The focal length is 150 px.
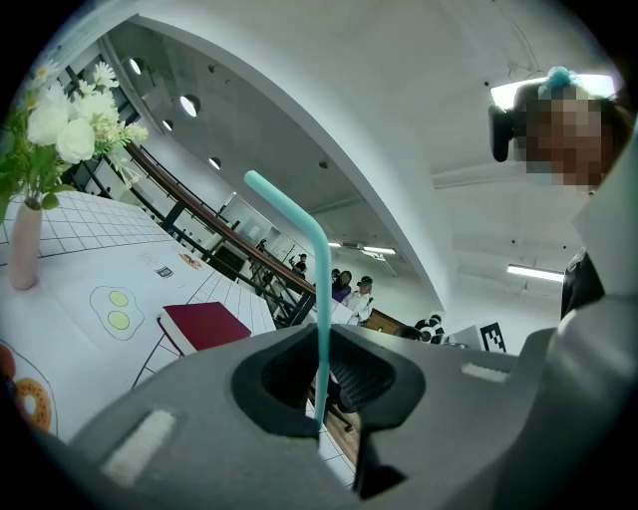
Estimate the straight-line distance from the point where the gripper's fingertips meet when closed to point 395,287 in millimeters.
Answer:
4969

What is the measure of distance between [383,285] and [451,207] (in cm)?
315.0

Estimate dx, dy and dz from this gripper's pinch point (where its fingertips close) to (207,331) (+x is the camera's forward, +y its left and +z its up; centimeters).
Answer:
(16.8, 26.9, -12.9)

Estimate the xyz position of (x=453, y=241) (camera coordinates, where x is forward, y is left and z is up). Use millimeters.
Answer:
(2701, -2913, 243)

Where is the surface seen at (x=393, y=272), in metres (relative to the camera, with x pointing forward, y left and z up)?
(4.572, -2.333, -0.642)

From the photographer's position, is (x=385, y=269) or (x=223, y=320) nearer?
(x=223, y=320)

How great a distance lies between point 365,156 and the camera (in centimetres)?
137.0

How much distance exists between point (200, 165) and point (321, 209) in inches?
184.39

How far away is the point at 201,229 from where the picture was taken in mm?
4258

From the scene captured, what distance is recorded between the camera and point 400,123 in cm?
157.7

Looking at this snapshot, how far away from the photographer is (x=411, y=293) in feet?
12.838

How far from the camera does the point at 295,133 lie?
2.681 metres

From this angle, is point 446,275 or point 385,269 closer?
point 446,275

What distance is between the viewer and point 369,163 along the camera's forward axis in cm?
139.9

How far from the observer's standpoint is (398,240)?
1.902m

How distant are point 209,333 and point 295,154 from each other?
154.02 inches

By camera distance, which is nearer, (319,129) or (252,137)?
(319,129)

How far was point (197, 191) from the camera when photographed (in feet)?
13.727

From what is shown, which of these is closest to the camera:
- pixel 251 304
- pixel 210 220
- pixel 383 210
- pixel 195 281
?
pixel 195 281

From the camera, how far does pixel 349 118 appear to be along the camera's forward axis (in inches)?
49.49

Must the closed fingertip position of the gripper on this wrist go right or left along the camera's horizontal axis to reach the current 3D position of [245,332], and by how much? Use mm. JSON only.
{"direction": "left", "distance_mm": 232}

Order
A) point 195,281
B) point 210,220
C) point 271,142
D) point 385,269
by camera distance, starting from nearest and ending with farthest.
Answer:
point 195,281, point 210,220, point 271,142, point 385,269

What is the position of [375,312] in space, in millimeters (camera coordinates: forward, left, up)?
(4358, -1690, -1860)

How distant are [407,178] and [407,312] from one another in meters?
3.459

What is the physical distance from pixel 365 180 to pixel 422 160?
141.1cm

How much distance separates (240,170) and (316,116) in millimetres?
4722

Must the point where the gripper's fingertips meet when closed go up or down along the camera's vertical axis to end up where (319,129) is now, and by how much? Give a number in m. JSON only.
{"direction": "up", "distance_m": 1.157}
